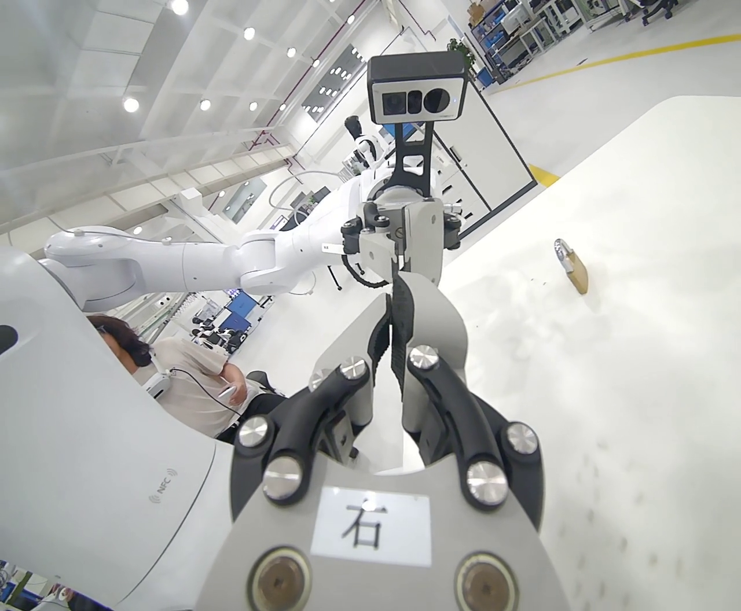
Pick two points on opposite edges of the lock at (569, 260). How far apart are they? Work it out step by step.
Real size: about 6.4 cm
Edges: (555, 239), (588, 288)
Apparent size = sqrt((588 - 555)^2 + (288 - 239)^2) = 59 px
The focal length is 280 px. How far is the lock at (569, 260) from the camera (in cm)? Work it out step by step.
Distance = focal length * real size / apparent size = 280 * 6.4 / 59 = 30.4 cm
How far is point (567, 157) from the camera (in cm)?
193.6
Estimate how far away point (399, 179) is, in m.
0.25
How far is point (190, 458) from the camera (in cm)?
34.1
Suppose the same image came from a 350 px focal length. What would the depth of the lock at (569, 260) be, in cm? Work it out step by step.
Distance = focal length * real size / apparent size = 350 * 6.4 / 59 = 38.0 cm
